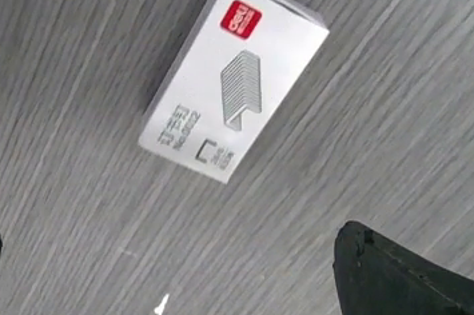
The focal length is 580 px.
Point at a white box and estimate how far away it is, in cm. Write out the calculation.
Location: (257, 38)
Endpoints: (181, 53), (277, 107)
Size in the image = √((277 - 181)² + (107 - 53)²) = 110 px
True size ≈ 3.2 cm
Distance from the camera = focal length × true size / size in the image = 580 × 3.2 / 110 = 16.9 cm
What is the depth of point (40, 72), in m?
0.181
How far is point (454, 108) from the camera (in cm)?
17.9
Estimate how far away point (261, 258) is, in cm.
21.8
